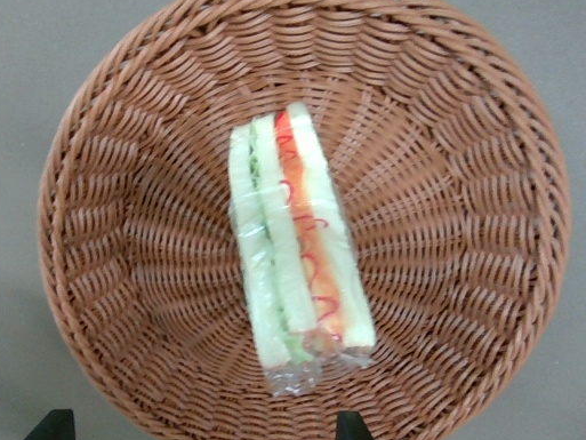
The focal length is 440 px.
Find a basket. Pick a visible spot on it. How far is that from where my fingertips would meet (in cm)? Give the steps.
Where the fingertips would meet: at (208, 417), depth ≈ 16.3 cm
Basket: at (137, 223), depth ≈ 29.5 cm
Forward = object depth - fingertip depth = 29.5 - 16.3 = 13.2 cm
Right of the fingertips ≈ -5.7 cm
Down from the fingertips ≈ -8.7 cm
Total distance = sqrt(forward^2 + right^2 + down^2) = sqrt(13.2^2 + (-5.7)^2 + (-8.7)^2) = 16.8 cm
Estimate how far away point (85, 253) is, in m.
0.276
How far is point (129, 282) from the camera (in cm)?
30.9
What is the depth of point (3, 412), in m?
0.375
